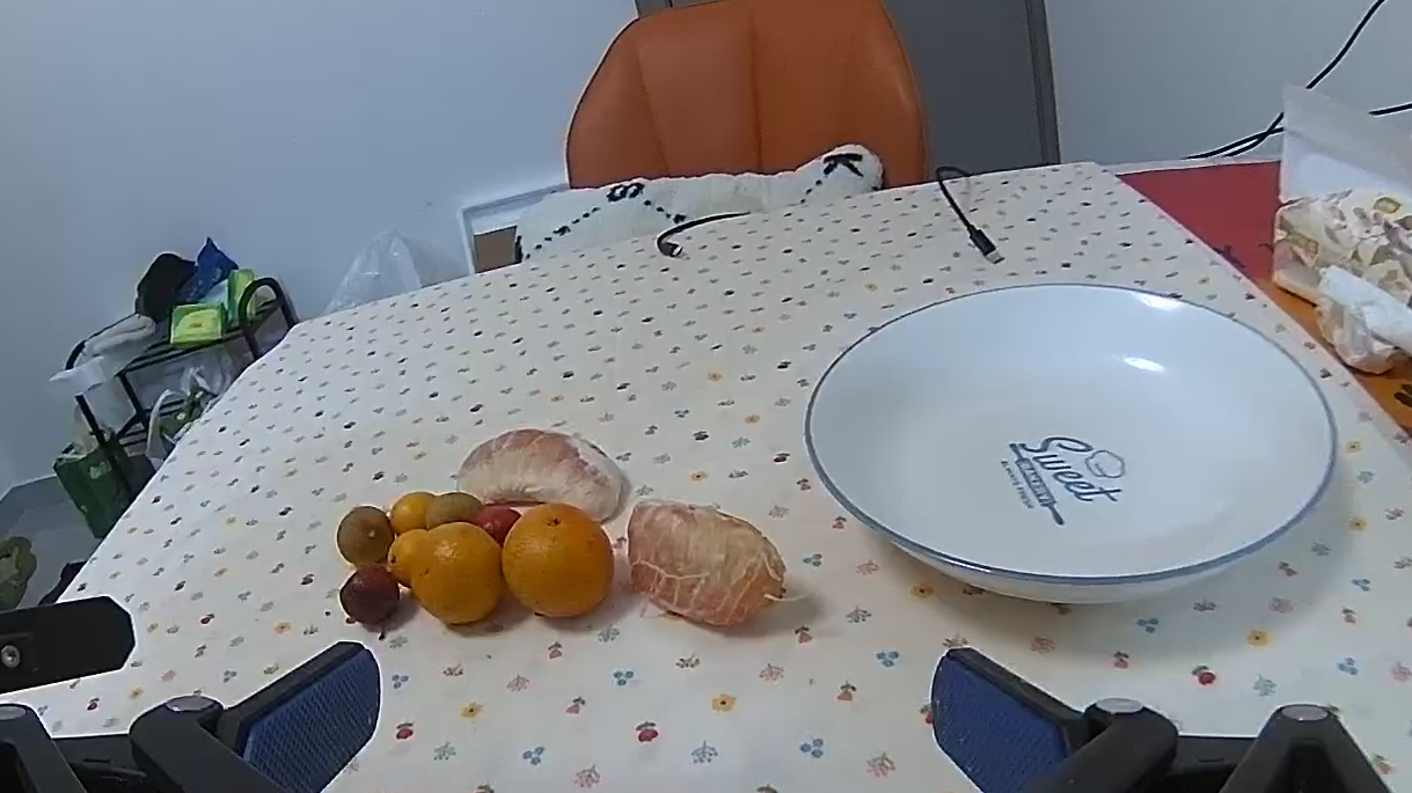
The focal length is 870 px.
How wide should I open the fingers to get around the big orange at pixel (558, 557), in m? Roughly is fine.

About 0.04 meters.

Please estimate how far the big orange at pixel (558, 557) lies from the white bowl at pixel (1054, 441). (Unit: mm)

Straight line: 201 millimeters.

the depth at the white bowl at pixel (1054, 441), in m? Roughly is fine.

I'd say 0.32 meters.

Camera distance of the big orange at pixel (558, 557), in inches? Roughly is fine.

I'd estimate 12 inches.

